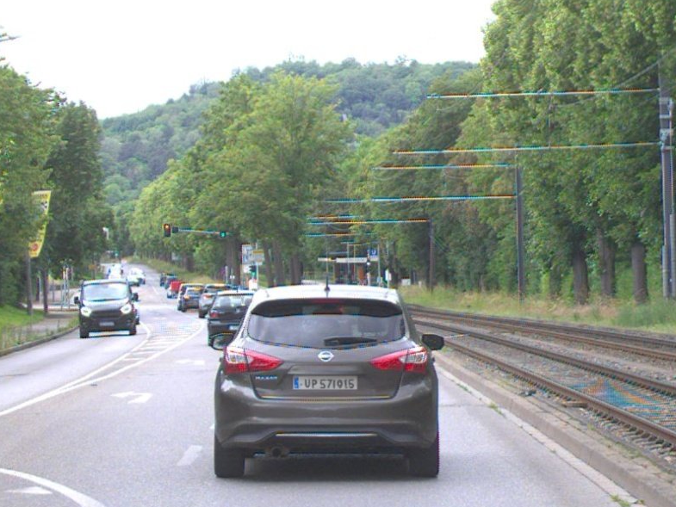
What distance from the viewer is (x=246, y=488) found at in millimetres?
21982

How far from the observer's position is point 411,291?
2303 cm

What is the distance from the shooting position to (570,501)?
2036cm

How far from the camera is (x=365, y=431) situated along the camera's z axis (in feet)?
72.3

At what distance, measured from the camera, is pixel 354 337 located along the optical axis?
2215 centimetres

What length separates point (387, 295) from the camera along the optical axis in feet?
74.8

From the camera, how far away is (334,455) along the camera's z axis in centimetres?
2291

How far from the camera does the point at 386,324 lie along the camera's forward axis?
22.9 metres
